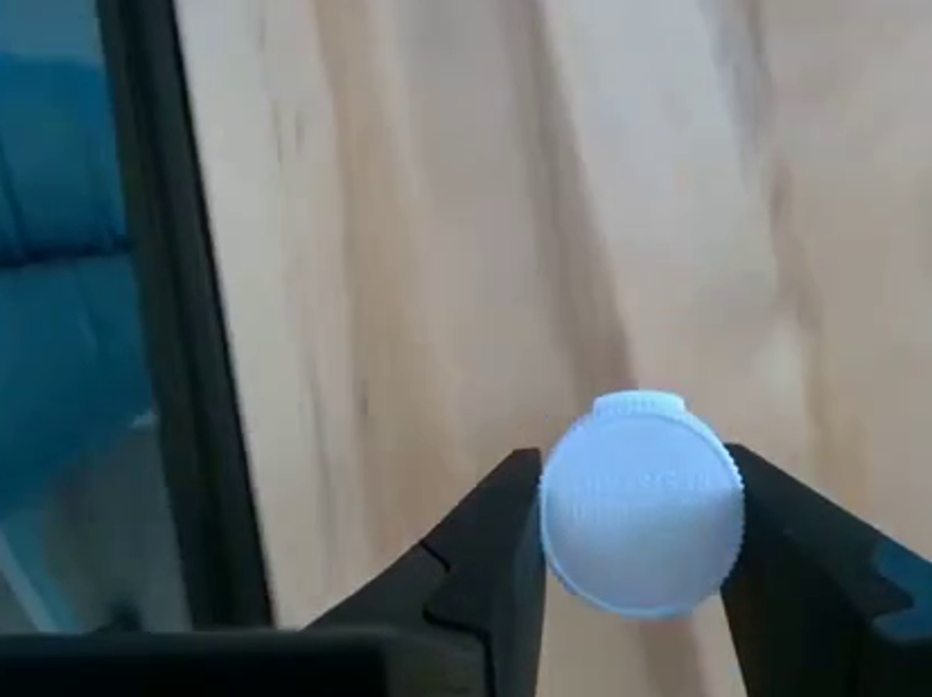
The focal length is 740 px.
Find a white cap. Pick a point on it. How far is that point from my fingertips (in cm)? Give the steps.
Where the fingertips would meet: pixel (634, 478), depth ≈ 10.9 cm
White cap: pixel (642, 486), depth ≈ 8.9 cm
Ahead = object depth - fingertip depth = 8.9 - 10.9 = -2.0 cm
Right of the fingertips ≈ -0.1 cm
Down from the fingertips ≈ -0.2 cm
Distance = √(ahead² + right² + down²) = √((-2.0)² + (-0.1)² + (-0.2)²) = 2.0 cm
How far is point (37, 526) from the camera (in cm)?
101.0
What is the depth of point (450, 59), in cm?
18.3
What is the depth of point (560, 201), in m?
0.175
